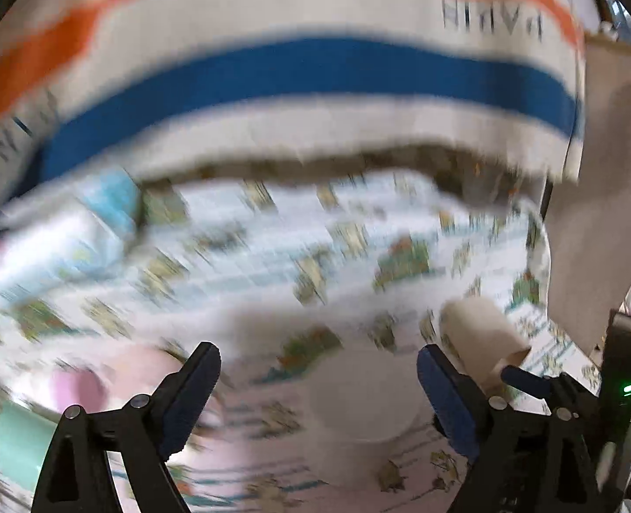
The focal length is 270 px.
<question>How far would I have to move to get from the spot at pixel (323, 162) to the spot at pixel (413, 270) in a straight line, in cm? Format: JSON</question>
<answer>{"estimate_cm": 18.2}</answer>
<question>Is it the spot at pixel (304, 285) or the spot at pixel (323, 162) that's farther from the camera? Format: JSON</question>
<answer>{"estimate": "spot at pixel (323, 162)"}</answer>
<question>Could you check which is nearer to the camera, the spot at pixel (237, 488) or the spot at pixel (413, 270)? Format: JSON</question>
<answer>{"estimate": "spot at pixel (237, 488)"}</answer>
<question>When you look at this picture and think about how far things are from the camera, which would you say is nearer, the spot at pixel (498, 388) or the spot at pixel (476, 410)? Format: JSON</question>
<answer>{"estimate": "spot at pixel (476, 410)"}</answer>
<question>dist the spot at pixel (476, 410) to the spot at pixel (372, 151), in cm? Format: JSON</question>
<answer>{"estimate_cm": 36.5}</answer>
